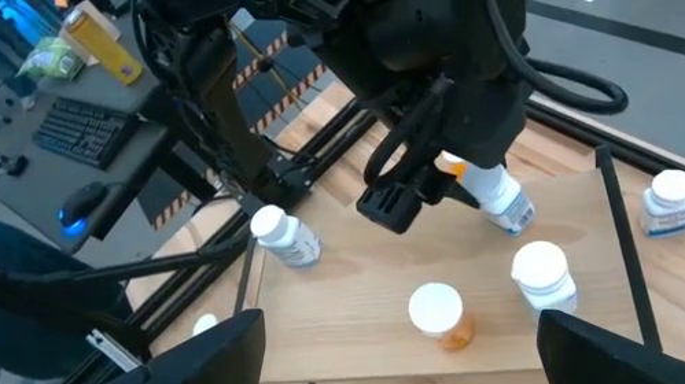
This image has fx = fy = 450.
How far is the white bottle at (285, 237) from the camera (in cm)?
53.7
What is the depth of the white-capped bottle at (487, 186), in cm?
39.5
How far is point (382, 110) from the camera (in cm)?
30.9
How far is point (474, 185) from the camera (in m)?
0.385
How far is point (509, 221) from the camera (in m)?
0.411
